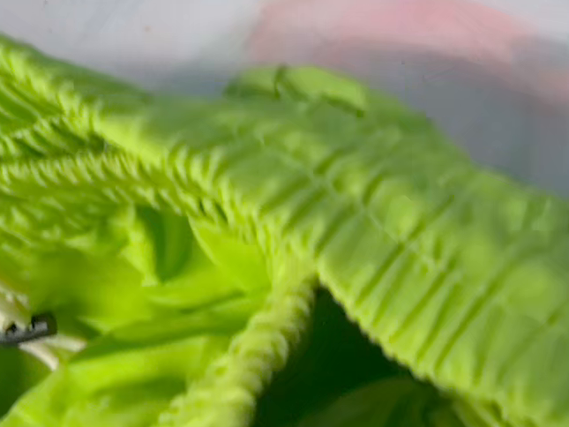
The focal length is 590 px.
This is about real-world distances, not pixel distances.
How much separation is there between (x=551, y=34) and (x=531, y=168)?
0.056 metres

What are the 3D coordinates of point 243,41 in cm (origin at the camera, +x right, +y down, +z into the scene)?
(-2.1, -7.8, 31.4)

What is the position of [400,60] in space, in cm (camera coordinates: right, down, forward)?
(4.9, -5.9, 26.5)

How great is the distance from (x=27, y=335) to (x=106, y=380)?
0.151 feet

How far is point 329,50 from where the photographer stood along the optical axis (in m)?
0.285

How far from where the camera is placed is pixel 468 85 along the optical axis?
24.4cm

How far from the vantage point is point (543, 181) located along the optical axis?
0.211 m

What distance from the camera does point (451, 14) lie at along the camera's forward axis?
0.871ft

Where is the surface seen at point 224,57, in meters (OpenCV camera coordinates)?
(-0.031, -0.071, 0.315)

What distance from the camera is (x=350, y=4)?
0.964ft

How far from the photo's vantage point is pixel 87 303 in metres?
0.218

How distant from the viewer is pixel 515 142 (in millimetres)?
224

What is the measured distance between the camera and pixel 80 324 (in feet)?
0.730

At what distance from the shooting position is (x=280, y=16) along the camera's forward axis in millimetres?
311
